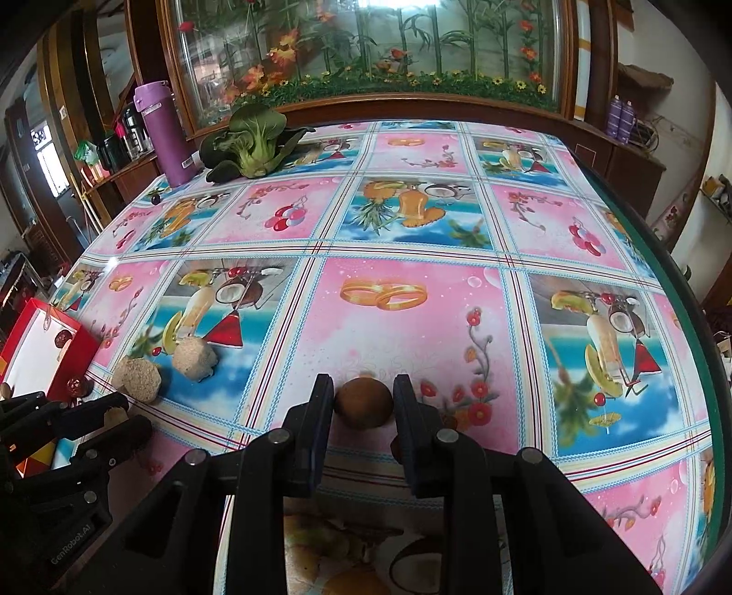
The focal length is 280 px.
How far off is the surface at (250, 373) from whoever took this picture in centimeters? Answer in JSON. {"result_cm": 14.7}
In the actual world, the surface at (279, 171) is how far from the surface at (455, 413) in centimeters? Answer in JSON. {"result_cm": 35.7}
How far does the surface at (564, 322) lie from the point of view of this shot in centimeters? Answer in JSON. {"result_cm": 14.7}
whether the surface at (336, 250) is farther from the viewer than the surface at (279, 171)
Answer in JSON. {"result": false}
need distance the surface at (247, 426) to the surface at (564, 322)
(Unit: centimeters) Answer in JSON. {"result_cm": 19.5}
